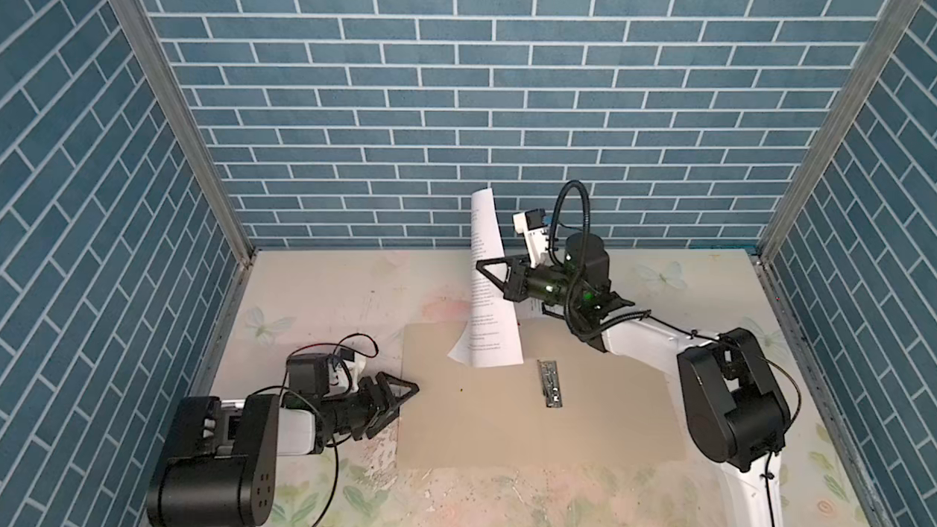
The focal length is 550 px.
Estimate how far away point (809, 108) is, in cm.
101.7
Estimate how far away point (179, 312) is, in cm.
101.9
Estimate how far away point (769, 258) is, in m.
1.279
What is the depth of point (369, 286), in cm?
118.5
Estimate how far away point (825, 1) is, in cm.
87.6
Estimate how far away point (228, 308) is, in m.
1.197
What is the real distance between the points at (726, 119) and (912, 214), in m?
0.345
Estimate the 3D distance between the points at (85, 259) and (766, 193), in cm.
123.7
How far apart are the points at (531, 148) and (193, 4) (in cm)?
61.3
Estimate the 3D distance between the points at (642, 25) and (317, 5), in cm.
52.4
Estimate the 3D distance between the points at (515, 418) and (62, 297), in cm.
68.8
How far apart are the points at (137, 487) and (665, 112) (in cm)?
112.0
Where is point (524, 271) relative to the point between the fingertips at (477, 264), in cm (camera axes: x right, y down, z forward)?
7.4, 1.6, -8.3
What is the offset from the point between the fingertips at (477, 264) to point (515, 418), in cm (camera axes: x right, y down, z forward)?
6.6, 26.6, 1.9
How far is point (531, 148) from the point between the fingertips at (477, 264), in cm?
29.3
